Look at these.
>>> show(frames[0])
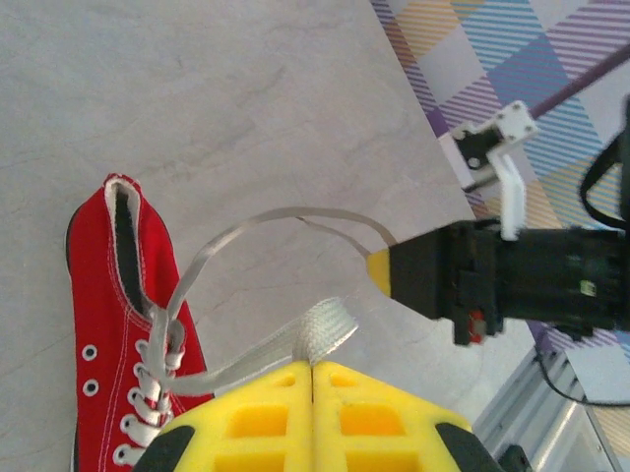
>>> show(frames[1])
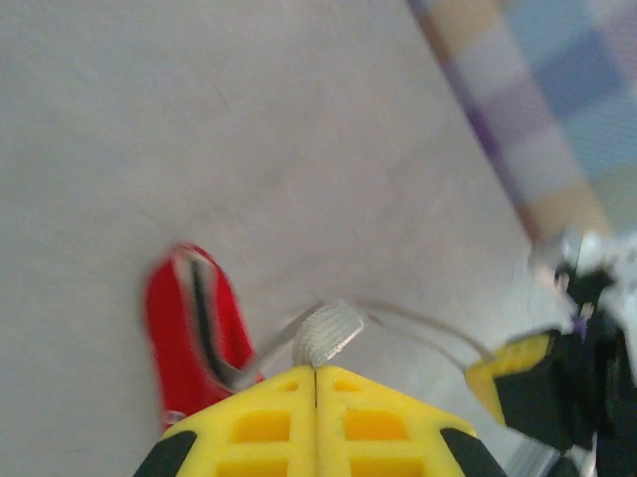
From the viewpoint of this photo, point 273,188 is 37 cm away.
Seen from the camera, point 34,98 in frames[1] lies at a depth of 28 cm.
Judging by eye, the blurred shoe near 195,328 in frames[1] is 24 cm from the camera.
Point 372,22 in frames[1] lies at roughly 52 cm from the camera.
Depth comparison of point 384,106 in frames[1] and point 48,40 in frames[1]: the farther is point 384,106 in frames[1].
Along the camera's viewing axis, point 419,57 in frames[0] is 65 cm out.
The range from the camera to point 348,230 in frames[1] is 40 cm.
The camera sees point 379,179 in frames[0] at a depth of 48 cm.
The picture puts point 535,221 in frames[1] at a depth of 62 cm.
